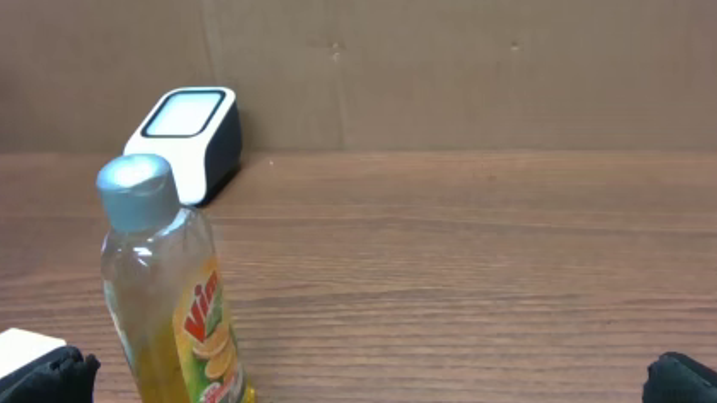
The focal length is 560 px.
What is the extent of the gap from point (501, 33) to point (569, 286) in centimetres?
28.0

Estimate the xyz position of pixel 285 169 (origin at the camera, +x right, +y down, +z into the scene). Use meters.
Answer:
(-0.080, -0.036, 0.624)

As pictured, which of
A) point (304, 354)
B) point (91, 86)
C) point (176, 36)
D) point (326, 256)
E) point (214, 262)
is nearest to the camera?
point (214, 262)

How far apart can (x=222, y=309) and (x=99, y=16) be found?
51.1 cm

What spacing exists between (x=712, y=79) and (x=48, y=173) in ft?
2.446

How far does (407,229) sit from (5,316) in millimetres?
320

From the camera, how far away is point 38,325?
42.0cm

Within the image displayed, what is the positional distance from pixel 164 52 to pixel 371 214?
332 mm

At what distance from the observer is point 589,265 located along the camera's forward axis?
41.4 centimetres

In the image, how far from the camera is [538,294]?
1.280 ft

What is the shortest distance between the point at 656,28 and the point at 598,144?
129 millimetres

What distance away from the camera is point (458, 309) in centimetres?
38.5

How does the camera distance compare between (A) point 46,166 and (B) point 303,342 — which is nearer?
(B) point 303,342

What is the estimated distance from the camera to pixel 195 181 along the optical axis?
1.787 ft

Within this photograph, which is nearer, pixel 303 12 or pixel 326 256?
pixel 326 256

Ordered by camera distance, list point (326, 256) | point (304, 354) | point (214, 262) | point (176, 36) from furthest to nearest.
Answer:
1. point (176, 36)
2. point (326, 256)
3. point (304, 354)
4. point (214, 262)

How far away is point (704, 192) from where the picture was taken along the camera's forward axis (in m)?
0.490

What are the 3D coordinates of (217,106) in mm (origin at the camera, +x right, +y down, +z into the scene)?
(-146, -99, 580)

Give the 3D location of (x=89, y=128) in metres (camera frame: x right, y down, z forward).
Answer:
(-0.349, -0.095, 0.730)

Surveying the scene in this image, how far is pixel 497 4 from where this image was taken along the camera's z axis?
538mm

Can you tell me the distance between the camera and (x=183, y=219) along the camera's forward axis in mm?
260

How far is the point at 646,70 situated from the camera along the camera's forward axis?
535 mm

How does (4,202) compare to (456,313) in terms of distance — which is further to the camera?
(4,202)
